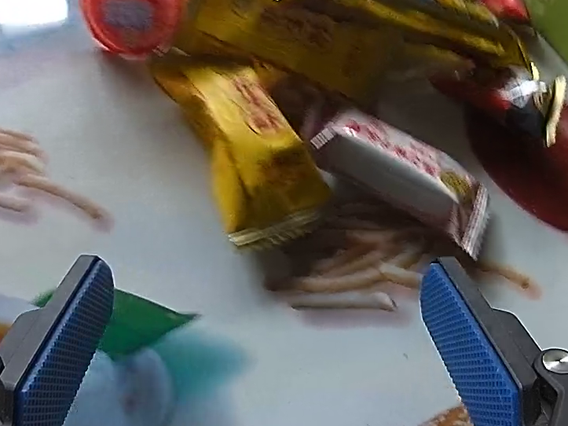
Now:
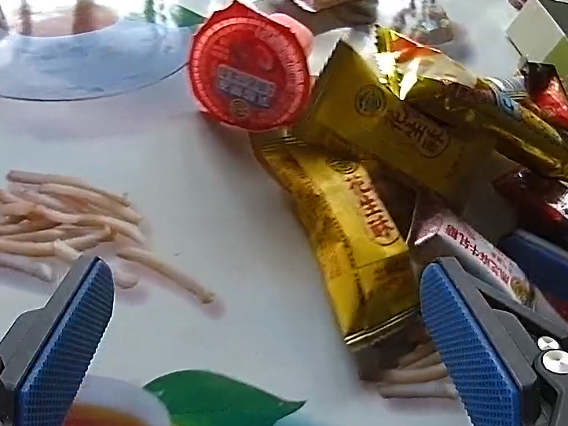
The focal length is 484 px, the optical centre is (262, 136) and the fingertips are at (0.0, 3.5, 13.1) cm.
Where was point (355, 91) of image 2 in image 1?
out of view
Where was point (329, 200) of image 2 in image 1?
[209, 100]
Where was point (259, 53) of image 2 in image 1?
out of view
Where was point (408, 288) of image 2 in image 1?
[307, 183]
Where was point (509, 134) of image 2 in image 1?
[419, 21]
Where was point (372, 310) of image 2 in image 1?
[262, 207]
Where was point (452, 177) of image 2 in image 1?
[353, 72]
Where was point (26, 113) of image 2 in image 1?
out of view
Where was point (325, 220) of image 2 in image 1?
[206, 120]
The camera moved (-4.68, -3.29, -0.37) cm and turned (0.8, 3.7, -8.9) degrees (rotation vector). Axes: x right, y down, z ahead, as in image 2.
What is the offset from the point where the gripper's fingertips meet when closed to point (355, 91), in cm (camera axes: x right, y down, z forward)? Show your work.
Same point in image 1: out of view, so can't triangulate
Depth by eye ≈ 16.9 cm
Right of the camera = (x - centre x) × depth / focal length = (355 - 262) × 16.9 / 484 = 3.2 cm
Down from the camera = (y - centre y) × depth / focal length = (91 - 136) × 16.9 / 484 = -1.6 cm
From the fingertips = (right, down, depth) - fingertips = (3.2, -1.6, 16.9) - (0.0, 3.5, 13.1) = (3.2, -5.1, 3.8) cm
Would the fingertips close on that exact spot? no
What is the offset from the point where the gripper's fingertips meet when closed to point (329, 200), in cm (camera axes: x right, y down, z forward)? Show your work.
Same point in image 1: (209, 100)
Lens distortion: small
Without the rotation = (209, 100) rotated by (-0.8, -3.7, 8.9) degrees = (183, 96)
Shift in x = 183 - 329 = -146 px
Pixels from centre = 183 - 262 = -79 px
Depth = (focal length × move right - pixels from centre × move ahead) / shift = (484 × (-4.68) - (-79) × (-0.37)) / (-146) = (-2265.12 - 29.23) / (-146) = -2294.35 / (-146) = 15.7 cm
Right of the camera = (x - centre x) × depth / focal length = (329 - 262) × 15.7 / 484 = 2.2 cm
Down from the camera = (y - centre y) × depth / focal length = (200 - 136) × 15.7 / 484 = 2.1 cm
From the fingertips = (right, down, depth) - fingertips = (2.2, 2.1, 15.7) - (0.0, 3.5, 13.1) = (2.2, -1.4, 2.6) cm
Would the fingertips close on that exact spot? no
